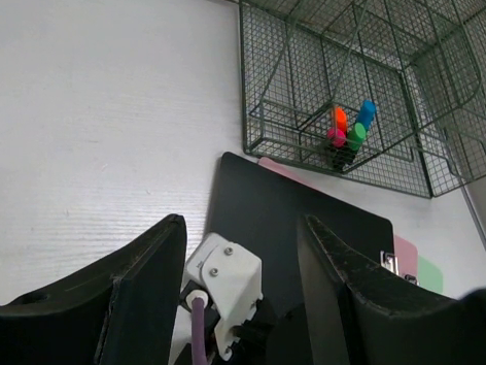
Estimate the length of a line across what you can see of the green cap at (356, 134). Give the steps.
Physical size: about 3.3 cm
Edges: (350, 146), (363, 125)
Size in pixels = sqrt((363 - 350)^2 + (146 - 125)^2) = 25 px
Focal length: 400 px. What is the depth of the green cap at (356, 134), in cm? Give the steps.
Distance = focal length * physical size / size in pixels = 400 * 3.3 / 25 = 52.8 cm
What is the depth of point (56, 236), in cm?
38.6
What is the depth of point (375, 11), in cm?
73.4
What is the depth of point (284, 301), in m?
0.48
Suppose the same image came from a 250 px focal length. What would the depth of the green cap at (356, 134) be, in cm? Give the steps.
Distance = focal length * physical size / size in pixels = 250 * 3.3 / 25 = 33.0 cm
